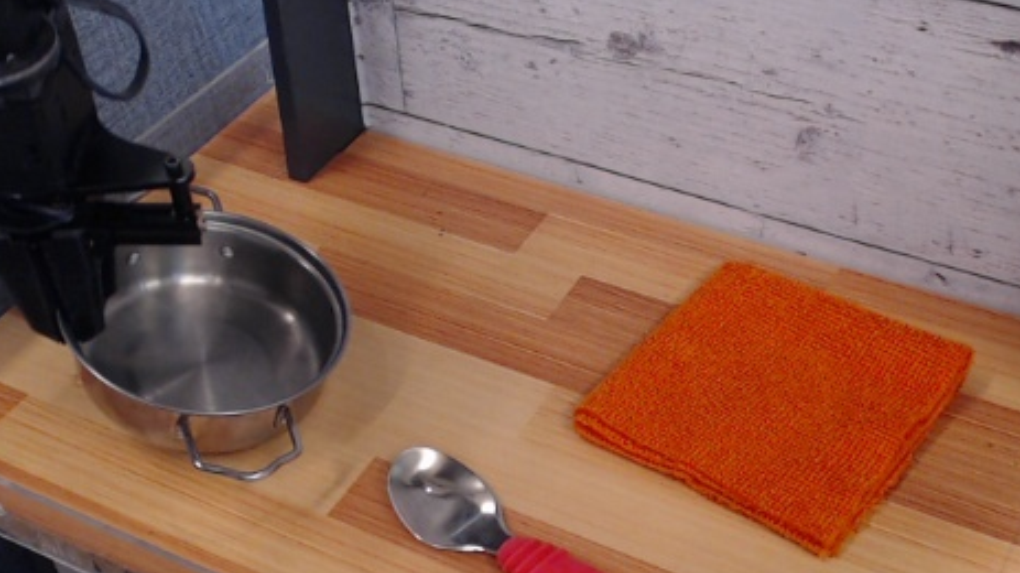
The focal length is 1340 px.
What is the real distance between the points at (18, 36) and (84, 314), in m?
0.108
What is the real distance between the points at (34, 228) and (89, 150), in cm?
3.2
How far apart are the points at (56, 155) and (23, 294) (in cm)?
6.0
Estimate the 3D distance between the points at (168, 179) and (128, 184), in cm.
1.2
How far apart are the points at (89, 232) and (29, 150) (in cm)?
3.3
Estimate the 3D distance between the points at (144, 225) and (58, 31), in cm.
6.5
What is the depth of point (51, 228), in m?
0.443
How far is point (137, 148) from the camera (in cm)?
43.8
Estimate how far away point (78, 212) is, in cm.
43.8
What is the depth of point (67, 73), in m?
0.424
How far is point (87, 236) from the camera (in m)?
0.434
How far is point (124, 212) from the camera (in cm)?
44.5
